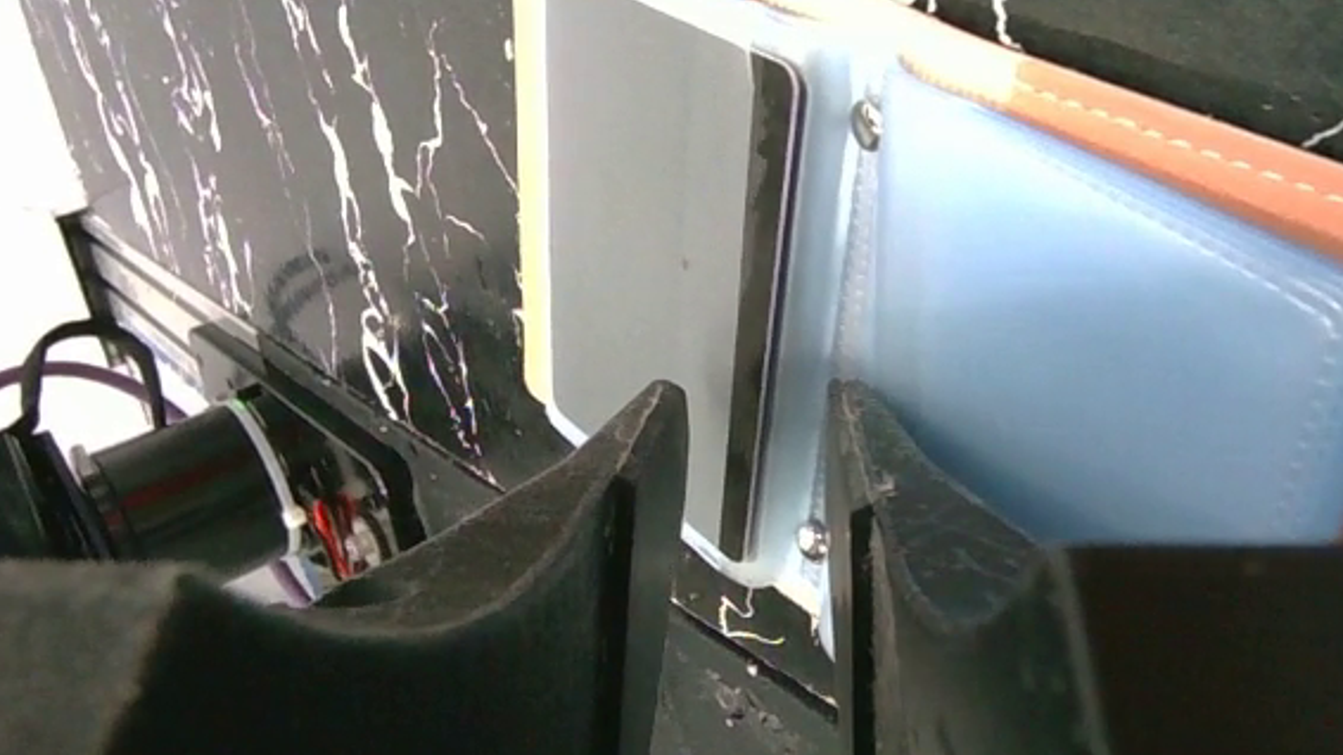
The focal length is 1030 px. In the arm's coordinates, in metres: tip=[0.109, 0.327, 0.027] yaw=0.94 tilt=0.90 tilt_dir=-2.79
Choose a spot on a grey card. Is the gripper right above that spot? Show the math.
Grey card: at (639, 214)
Where the gripper would land: (763, 398)
Gap right in the image ~ -0.027 m
Gap up in the image ~ 0.022 m
Image right, in the arm's axes = (cos(yaw), sin(yaw)) = (cos(0.94), sin(0.94)) = (0.590, 0.808)
Image up, in the arm's axes = (-sin(yaw), cos(yaw)) = (-0.808, 0.590)
Move = gap right * image right + gap up * image up = -0.027 * (0.590, 0.808) + 0.022 * (-0.808, 0.590) = (-0.034, -0.009) m
Target = tip + move = (0.109, 0.327) + (-0.034, -0.009) = (0.075, 0.318) m
Length of the move = sqrt((-0.034)**2 + (-0.009)**2) = 0.035 m
Lined up (within 0.02 m)? 0.035 >= 0.02, so no
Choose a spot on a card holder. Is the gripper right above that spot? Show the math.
Card holder: at (1220, 321)
Where the gripper would land: (763, 398)
Gap right in the image ~ 0.063 m
Gap up in the image ~ 0.035 m
Image right, in the arm's axes = (cos(yaw), sin(yaw)) = (cos(0.94), sin(0.94)) = (0.590, 0.808)
Image up, in the arm's axes = (-sin(yaw), cos(yaw)) = (-0.808, 0.590)
Move = gap right * image right + gap up * image up = 0.063 * (0.590, 0.808) + 0.035 * (-0.808, 0.590) = (0.009, 0.072) m
Target = tip + move = (0.109, 0.327) + (0.009, 0.072) = (0.118, 0.399) m
Length of the move = sqrt(0.009**2 + 0.072**2) = 0.073 m
Lined up (within 0.02 m)? 0.073 >= 0.02, so no
